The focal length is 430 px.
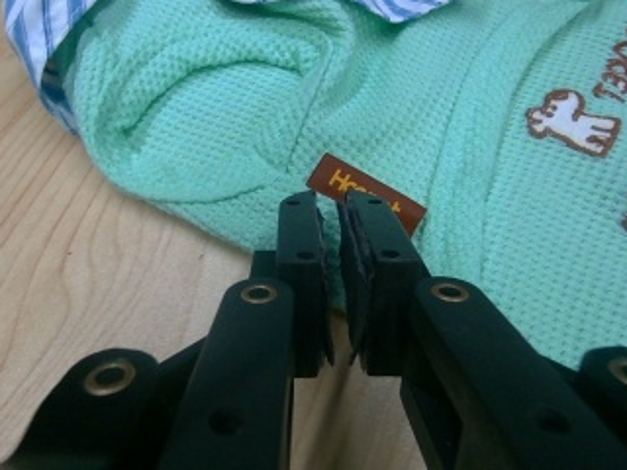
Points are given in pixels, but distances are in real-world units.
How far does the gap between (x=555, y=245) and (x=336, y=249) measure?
0.174 feet

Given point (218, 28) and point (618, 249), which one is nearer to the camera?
point (618, 249)

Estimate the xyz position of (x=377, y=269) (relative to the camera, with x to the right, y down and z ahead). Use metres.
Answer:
(0.011, 0.006, 0.076)

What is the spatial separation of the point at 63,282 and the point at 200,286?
0.124 ft

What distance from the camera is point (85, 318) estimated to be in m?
0.108

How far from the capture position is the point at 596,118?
0.120 meters

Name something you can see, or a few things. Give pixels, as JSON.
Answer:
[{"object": "small brown woven label", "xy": [398, 206]}]

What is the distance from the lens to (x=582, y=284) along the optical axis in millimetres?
100

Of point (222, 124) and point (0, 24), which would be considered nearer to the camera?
point (222, 124)

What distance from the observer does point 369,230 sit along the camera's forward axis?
0.086 m

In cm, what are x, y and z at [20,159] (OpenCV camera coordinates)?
(-9.2, -2.4, 12.9)

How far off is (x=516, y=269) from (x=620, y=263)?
0.080 feet

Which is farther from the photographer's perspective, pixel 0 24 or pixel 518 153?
pixel 0 24

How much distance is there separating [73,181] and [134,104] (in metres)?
0.031

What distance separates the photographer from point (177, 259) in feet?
0.377

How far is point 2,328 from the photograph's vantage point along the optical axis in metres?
0.108

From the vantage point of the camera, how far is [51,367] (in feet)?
0.339

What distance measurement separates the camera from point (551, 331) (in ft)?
0.316
